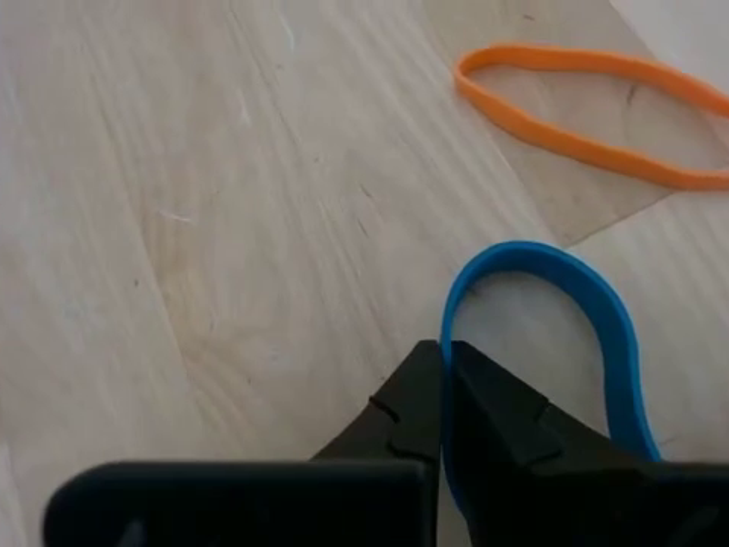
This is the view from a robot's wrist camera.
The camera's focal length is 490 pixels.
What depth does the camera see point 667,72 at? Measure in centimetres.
about 11.7 cm
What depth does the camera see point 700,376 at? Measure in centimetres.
about 10.1 cm
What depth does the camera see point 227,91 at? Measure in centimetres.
about 14.0 cm
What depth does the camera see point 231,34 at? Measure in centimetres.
about 14.5 cm
